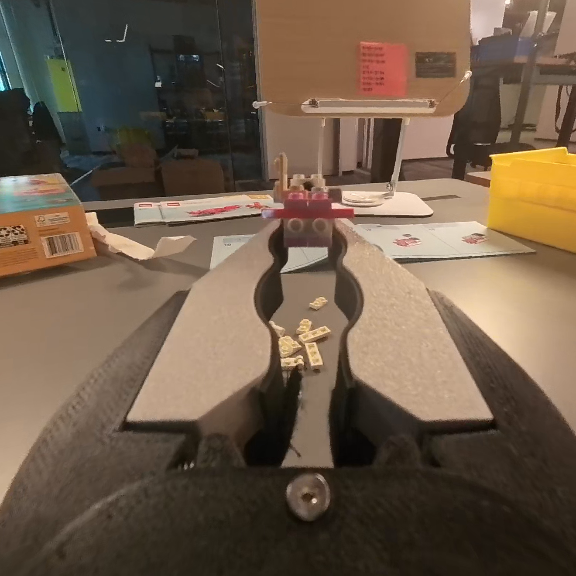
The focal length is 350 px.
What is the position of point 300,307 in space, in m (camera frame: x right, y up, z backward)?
(0.012, -0.016, -0.314)

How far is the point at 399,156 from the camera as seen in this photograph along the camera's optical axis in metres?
0.605

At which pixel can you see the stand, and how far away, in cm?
(360, 33), 50.6 cm

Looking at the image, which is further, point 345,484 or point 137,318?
point 137,318

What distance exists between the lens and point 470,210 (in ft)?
1.882

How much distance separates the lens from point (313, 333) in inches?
10.61

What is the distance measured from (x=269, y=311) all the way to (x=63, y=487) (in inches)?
2.34

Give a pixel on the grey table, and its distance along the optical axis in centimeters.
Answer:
(29, 359), 26.3 centimeters

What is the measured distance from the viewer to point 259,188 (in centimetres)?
378.9

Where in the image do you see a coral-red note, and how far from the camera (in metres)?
(382,67), 0.518 metres

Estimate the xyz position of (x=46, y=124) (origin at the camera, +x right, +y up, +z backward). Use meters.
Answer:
(-2.760, 1.906, -4.096)

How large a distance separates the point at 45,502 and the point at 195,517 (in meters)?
0.025

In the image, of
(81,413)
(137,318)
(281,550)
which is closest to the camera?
(281,550)

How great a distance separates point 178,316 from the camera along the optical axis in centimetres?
8.9

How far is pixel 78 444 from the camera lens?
0.066m

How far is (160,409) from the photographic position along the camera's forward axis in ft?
0.228

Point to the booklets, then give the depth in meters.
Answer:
(451, 241), 0.441 meters

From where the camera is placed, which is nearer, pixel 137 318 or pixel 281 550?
pixel 281 550

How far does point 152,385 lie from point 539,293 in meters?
0.365

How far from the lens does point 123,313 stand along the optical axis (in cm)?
31.1

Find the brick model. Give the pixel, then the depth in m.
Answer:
(307, 223), 0.115 m

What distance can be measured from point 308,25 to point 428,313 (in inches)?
22.82
